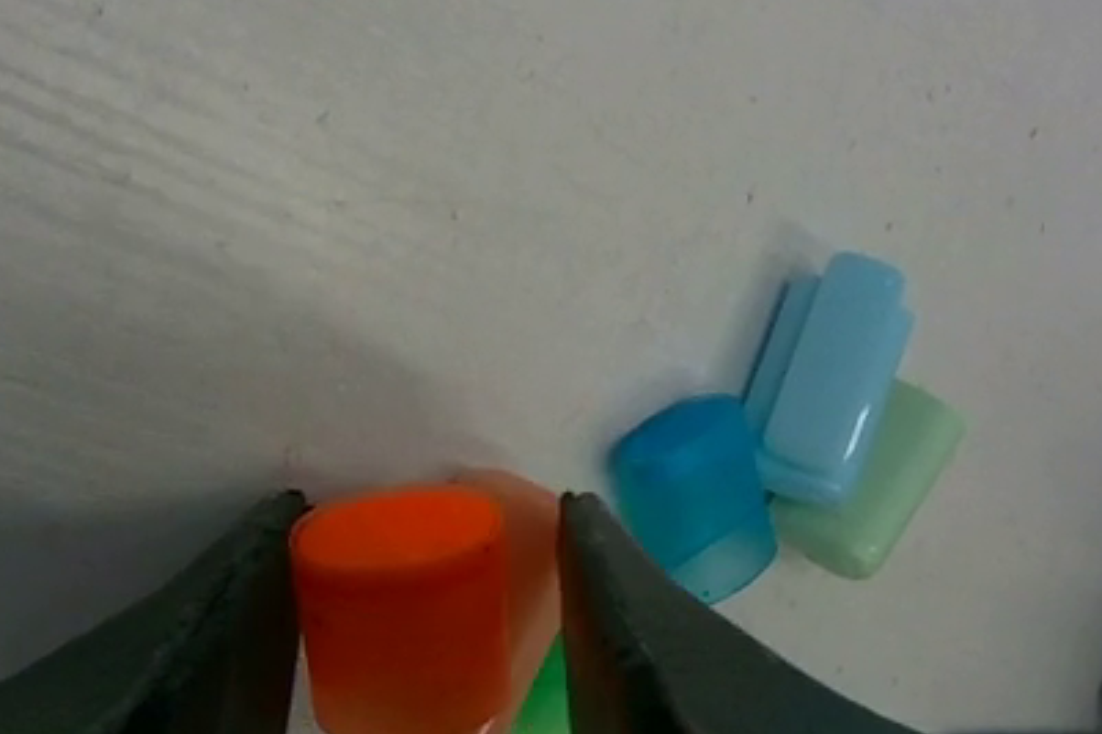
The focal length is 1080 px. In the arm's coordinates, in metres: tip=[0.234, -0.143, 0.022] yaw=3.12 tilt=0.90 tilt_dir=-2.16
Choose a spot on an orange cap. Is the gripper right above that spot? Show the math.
Orange cap: pixel (399, 573)
Going straight down, the gripper lands at: (447, 512)
Offset right in the picture ≈ -0.017 m
Offset up in the picture ≈ 0.000 m
Picture right, in the arm's axes = (cos(yaw), sin(yaw)) = (cos(3.12), sin(3.12)) = (-1.000, 0.022)
Picture up, in the arm's axes = (-sin(yaw), cos(yaw)) = (-0.022, -1.000)
Move = offset right × picture right + offset up × picture up = -0.017 × (-1.000, 0.022) + 0.000 × (-0.022, -1.000) = (0.017, 0.000) m
Target = tip + move = (0.234, -0.143) + (0.017, 0.000) = (0.251, -0.143) m
Distance to move = √(0.017² + 0.000²) = 0.017 m
Lined up (within 0.02 m)? 0.017 < 0.02, so yes
